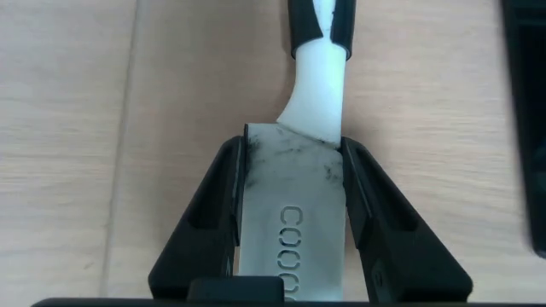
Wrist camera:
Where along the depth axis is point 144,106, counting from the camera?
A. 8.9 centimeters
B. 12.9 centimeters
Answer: B.
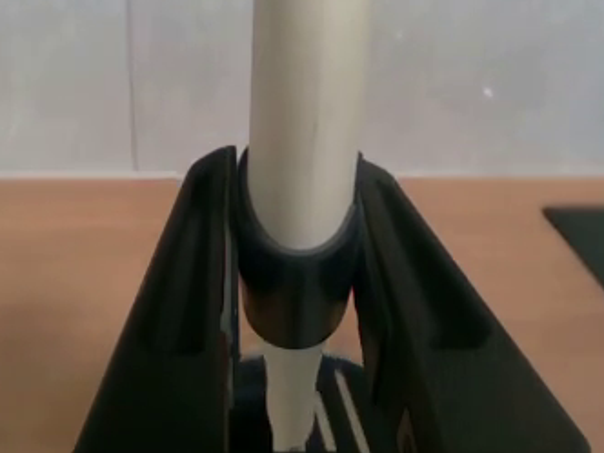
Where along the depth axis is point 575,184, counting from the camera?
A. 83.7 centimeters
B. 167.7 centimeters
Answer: A.
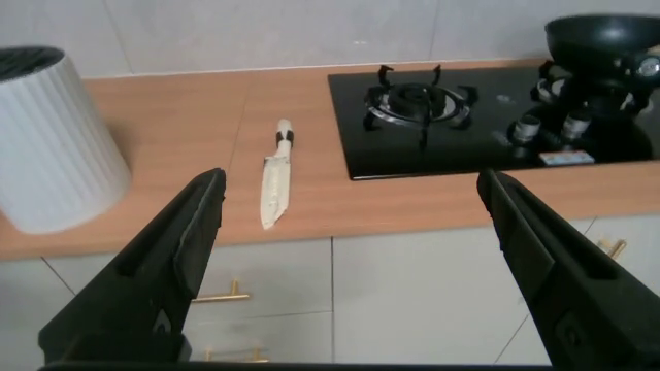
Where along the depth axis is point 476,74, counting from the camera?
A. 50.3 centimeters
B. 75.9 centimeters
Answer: B.
